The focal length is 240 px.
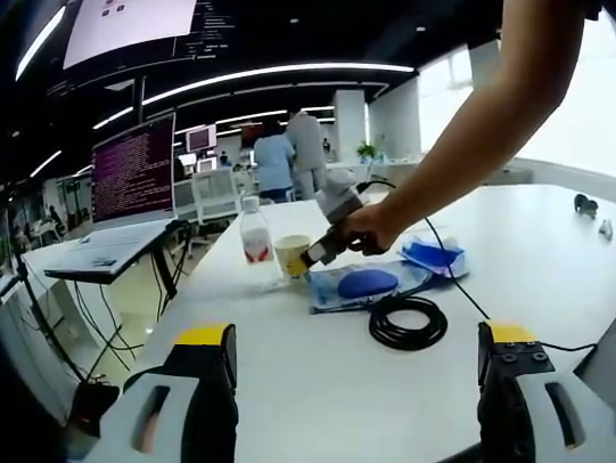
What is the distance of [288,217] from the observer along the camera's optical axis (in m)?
0.968

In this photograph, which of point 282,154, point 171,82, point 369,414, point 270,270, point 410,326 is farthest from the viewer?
point 171,82

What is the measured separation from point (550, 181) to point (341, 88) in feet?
17.373

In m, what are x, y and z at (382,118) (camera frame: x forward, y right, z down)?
(5.698, 1.880, -3.027)

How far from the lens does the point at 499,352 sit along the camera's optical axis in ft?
0.209

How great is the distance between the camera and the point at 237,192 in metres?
2.517

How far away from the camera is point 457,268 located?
1.217 ft

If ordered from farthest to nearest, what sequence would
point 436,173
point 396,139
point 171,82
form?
point 396,139
point 171,82
point 436,173

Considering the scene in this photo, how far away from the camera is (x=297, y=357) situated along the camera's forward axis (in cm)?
29.0

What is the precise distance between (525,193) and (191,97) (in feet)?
20.223

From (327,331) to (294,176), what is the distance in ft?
8.797

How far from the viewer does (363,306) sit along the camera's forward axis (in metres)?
0.369

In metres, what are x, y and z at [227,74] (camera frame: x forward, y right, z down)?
(3.521, -1.593, -2.753)

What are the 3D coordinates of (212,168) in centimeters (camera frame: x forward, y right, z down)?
(336.1, -147.2, -92.3)

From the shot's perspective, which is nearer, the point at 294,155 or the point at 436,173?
the point at 436,173

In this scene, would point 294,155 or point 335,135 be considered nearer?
point 294,155

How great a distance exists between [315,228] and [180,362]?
0.725 metres

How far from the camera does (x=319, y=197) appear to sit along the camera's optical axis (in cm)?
39.9

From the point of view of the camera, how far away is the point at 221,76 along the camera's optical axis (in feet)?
11.599

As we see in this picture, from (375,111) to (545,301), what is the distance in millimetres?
6735

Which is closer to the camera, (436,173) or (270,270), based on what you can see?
(436,173)

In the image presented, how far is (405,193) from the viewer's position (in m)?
0.291

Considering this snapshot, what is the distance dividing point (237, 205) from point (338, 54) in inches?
127.32
